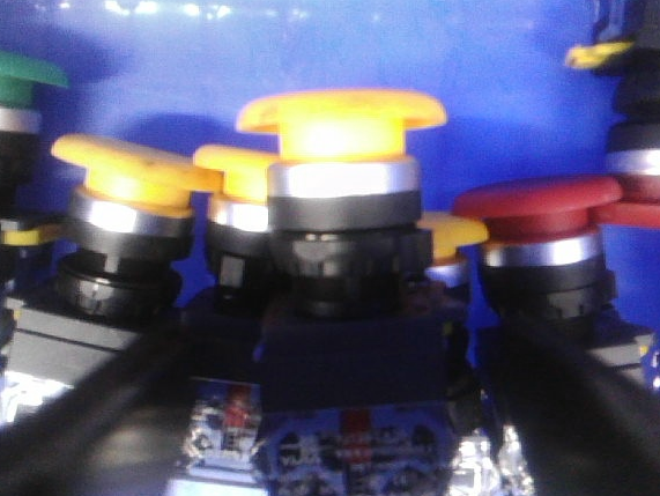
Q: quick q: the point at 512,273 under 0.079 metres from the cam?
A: No
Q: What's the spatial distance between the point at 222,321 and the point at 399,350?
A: My estimate is 0.046 metres.
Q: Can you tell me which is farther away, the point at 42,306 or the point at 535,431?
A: The point at 42,306, it's more distant.
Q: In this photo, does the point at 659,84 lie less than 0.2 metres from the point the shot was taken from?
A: Yes
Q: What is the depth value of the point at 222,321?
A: Looks like 0.128 metres.
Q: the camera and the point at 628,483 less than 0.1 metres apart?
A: Yes
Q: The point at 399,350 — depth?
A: Roughly 0.099 metres.
